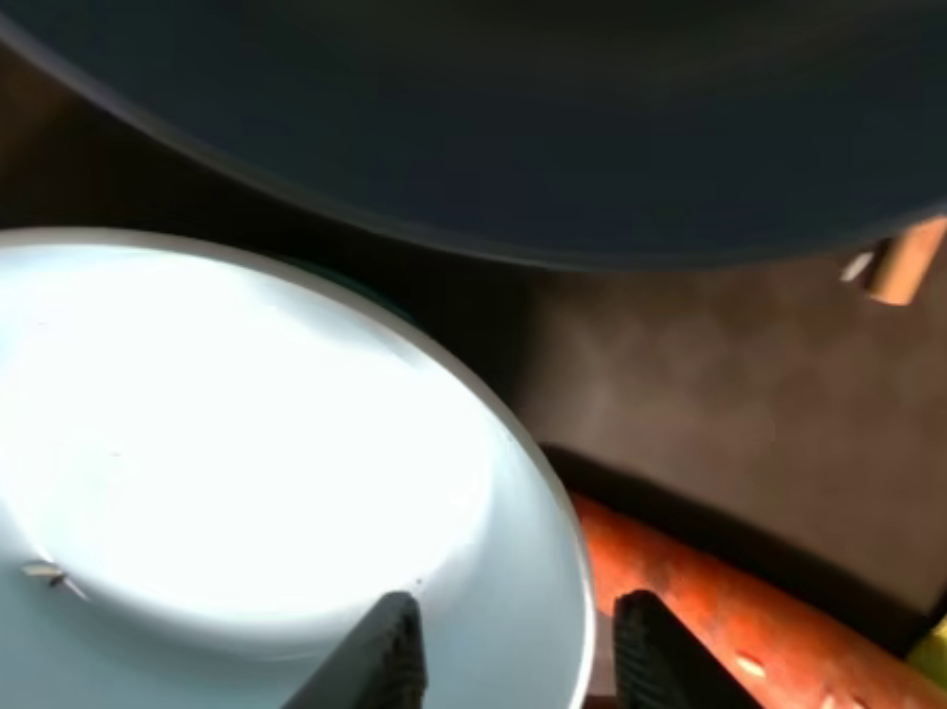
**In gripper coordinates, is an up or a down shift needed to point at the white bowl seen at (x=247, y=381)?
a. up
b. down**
a

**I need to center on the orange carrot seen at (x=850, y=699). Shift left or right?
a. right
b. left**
a

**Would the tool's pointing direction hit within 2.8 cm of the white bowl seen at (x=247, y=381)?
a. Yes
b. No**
b

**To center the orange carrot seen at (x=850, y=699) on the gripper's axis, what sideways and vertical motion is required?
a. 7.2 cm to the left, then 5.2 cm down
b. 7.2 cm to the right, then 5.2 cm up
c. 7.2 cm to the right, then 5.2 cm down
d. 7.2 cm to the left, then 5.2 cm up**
c

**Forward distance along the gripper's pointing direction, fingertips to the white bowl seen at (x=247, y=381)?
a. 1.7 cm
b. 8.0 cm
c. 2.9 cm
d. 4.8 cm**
c

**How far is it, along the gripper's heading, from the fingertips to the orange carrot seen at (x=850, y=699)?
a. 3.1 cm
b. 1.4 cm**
a

